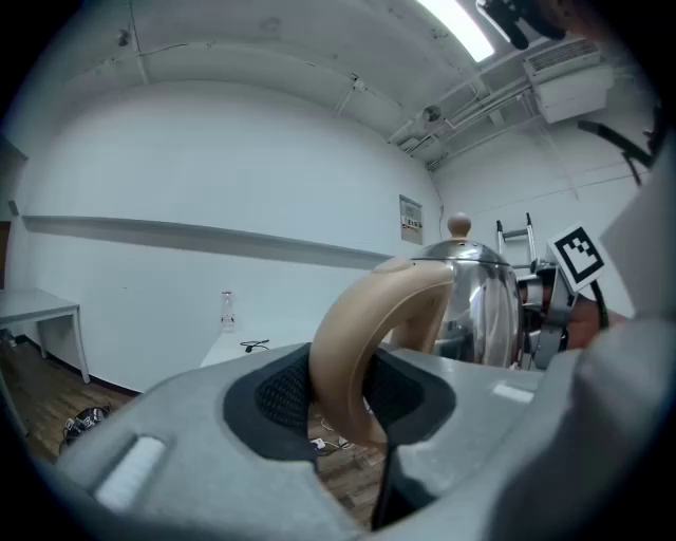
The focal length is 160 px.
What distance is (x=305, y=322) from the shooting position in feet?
4.067

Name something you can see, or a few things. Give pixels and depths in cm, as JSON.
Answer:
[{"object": "beige handle", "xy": [363, 328], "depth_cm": 8.5}]

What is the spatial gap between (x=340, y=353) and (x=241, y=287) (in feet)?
3.886

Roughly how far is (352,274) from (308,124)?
145.4 centimetres

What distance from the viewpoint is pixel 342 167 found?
1.270m

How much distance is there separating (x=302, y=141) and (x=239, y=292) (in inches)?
51.69

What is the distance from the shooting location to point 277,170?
40.39 inches

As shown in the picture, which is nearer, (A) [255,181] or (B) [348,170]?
(A) [255,181]

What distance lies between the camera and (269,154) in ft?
3.282

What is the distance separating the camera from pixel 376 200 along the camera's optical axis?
141.7 centimetres

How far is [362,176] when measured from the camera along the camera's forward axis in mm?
1363

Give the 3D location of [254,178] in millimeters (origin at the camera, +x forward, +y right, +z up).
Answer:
(955, -583, 636)

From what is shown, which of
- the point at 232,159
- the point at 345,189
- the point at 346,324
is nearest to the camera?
the point at 346,324

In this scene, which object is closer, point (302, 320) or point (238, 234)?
point (238, 234)

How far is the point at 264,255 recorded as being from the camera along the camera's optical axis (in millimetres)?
1123

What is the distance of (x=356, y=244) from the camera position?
4.244 feet

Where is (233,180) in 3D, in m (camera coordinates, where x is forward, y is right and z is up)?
(0.895, -0.705, 0.606)

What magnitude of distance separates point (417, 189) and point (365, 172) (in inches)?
31.44
